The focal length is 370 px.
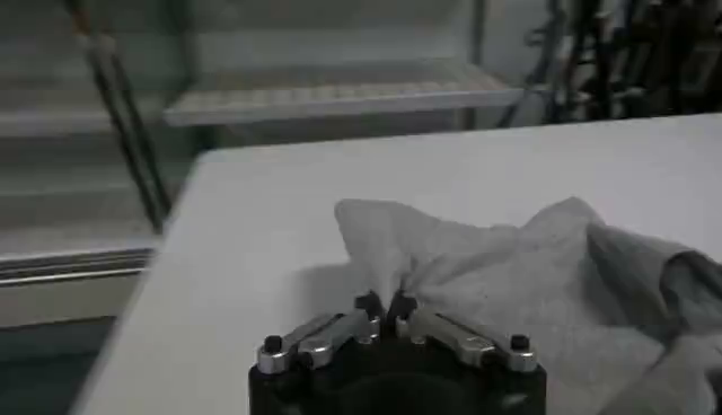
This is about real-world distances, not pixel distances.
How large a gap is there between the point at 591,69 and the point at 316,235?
1.060 metres

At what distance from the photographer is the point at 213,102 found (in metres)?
0.954

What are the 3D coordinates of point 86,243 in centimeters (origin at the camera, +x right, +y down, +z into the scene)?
(-82.7, 9.2, 110.6)

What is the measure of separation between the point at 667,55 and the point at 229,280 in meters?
1.556

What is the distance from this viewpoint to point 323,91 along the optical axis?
1009 mm

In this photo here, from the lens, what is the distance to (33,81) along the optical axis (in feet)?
3.747

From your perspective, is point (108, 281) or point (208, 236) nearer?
point (208, 236)

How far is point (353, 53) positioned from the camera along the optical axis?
1233 mm

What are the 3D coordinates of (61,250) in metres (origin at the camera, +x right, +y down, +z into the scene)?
(-0.876, 0.113, 1.075)

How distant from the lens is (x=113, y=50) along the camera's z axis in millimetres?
723

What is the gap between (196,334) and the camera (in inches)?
10.71

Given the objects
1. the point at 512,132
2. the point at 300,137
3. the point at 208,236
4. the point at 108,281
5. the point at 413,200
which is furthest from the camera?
the point at 300,137

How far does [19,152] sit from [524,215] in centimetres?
160.9

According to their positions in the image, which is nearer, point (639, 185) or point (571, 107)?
point (639, 185)

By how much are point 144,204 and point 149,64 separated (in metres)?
0.341

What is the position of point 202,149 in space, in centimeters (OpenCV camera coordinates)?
(-53.8, -21.1, 125.0)

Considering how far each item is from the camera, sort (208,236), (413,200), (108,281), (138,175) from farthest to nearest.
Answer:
(108,281), (138,175), (413,200), (208,236)

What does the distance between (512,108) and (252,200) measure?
1217 mm

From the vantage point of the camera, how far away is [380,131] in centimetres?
135.5

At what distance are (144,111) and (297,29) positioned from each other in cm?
56.3

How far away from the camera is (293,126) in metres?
1.301

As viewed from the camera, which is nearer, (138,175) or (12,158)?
(138,175)

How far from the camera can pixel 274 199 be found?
17.01 inches
